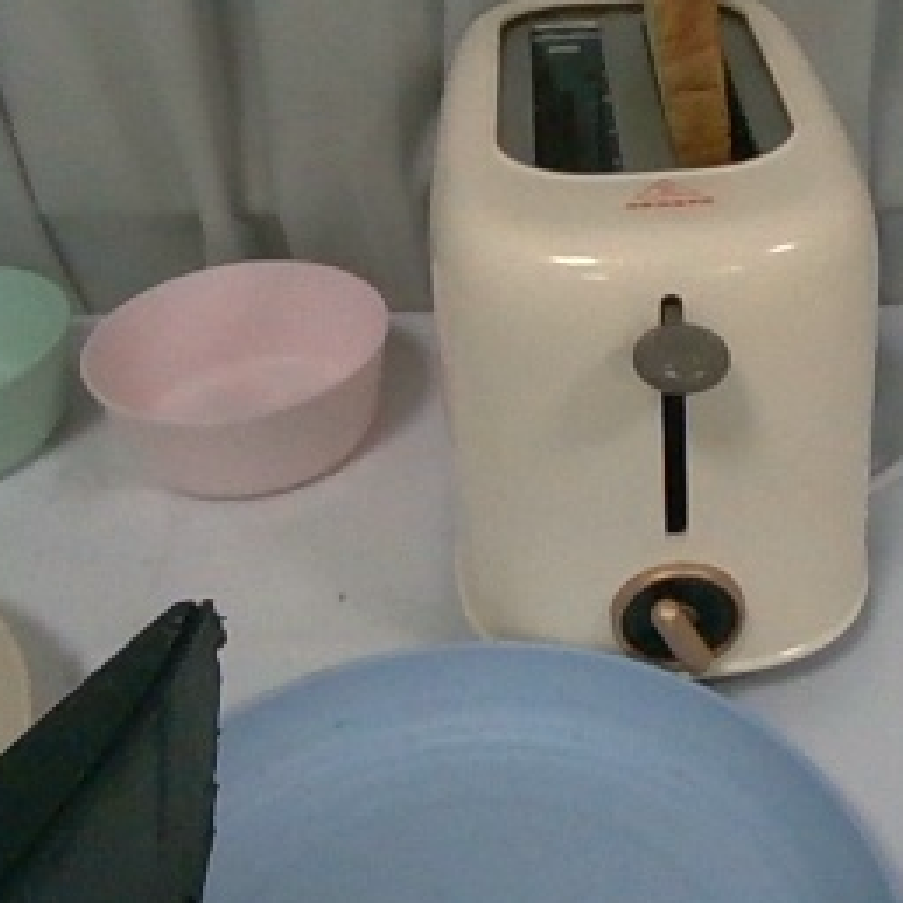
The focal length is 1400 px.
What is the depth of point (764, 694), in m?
0.43
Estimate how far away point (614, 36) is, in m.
0.50
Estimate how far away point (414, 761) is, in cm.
40.4
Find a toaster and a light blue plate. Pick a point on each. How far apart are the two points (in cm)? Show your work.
Toaster: pixel (656, 330), depth ≈ 35.3 cm
Light blue plate: pixel (523, 883), depth ≈ 37.1 cm
Gap across the image ≈ 15.2 cm
Depth gap = 37.1 − 35.3 = 1.8 cm
Total distance = √(gap across the image² + depth gap²) = √(15.2² + 1.8²) = 15.3 cm
